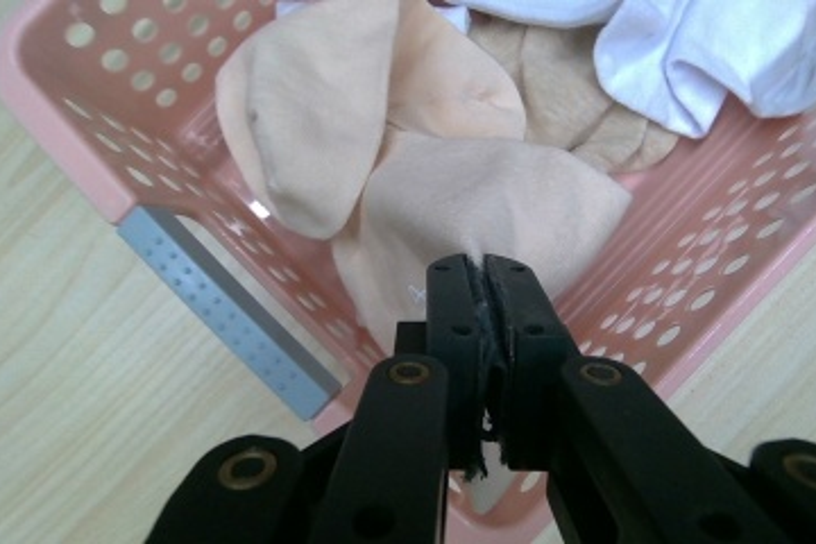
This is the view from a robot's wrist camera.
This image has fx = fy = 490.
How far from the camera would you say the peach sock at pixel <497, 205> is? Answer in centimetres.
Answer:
14.7 cm
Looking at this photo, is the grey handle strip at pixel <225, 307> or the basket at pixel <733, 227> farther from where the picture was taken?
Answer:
The basket
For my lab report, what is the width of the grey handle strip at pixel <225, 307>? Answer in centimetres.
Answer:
1.4 cm
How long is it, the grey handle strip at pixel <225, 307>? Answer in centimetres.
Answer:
7.7 cm
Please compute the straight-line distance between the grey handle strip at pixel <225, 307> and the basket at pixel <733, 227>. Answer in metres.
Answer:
0.168 m
